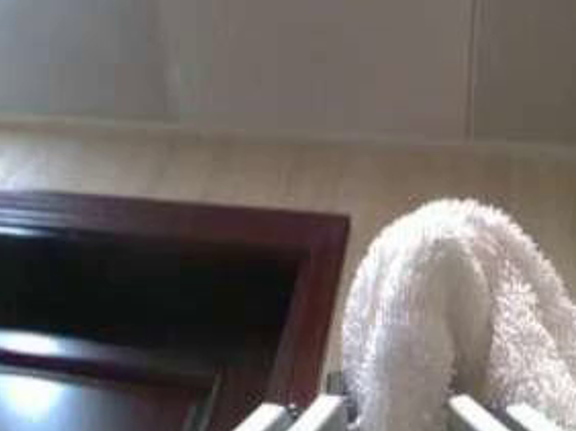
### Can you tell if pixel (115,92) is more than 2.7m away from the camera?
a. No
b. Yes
a

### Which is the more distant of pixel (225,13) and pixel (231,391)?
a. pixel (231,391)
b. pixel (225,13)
b

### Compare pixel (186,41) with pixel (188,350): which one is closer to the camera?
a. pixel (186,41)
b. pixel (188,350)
b

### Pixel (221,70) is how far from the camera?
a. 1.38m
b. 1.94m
a

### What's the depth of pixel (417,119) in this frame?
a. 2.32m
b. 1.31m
b

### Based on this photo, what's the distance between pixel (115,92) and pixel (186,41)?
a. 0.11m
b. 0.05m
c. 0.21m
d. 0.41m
c

